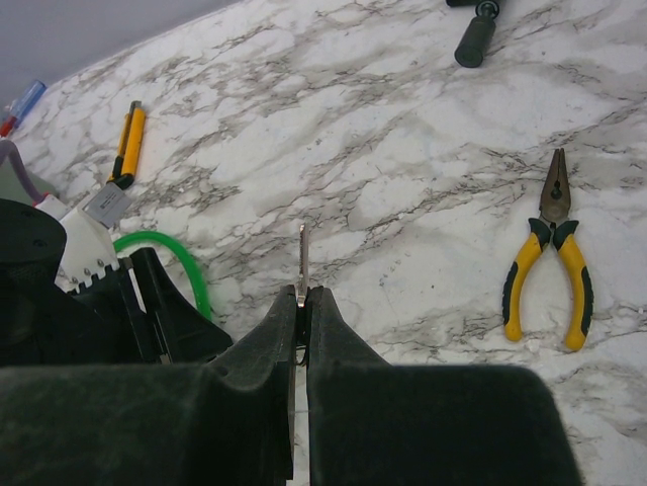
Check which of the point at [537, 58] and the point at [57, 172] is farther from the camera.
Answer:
the point at [57, 172]
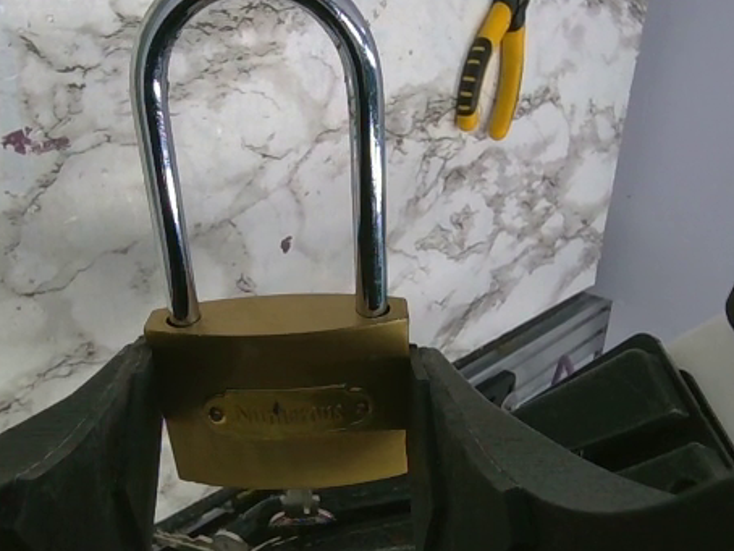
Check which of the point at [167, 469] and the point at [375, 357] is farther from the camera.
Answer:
the point at [167, 469]
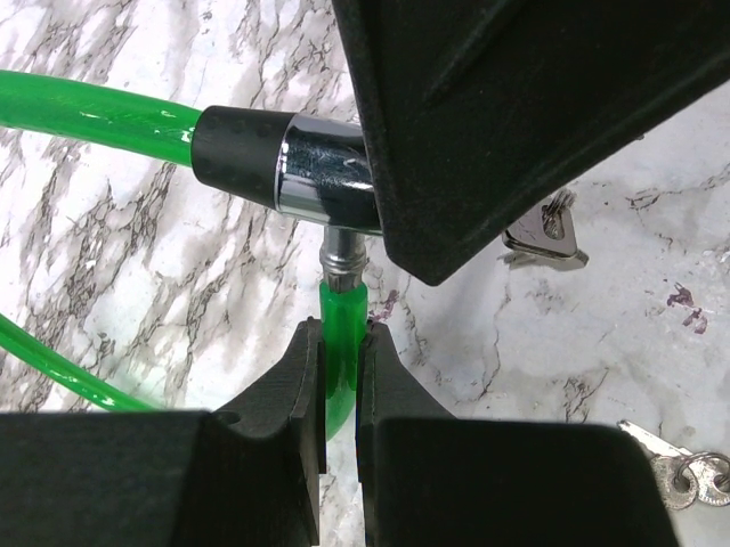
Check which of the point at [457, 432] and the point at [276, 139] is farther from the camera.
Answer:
the point at [276, 139]
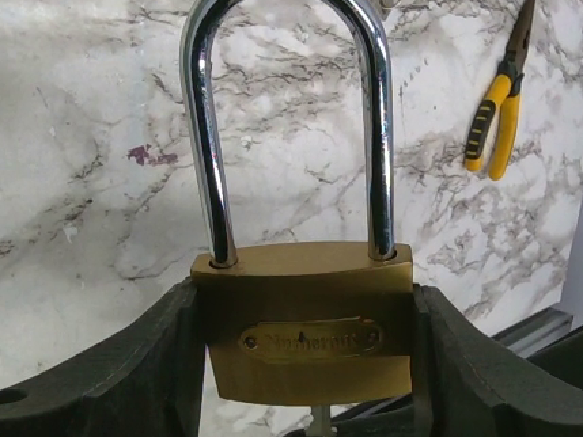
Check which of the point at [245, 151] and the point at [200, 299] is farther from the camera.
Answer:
the point at [245, 151]
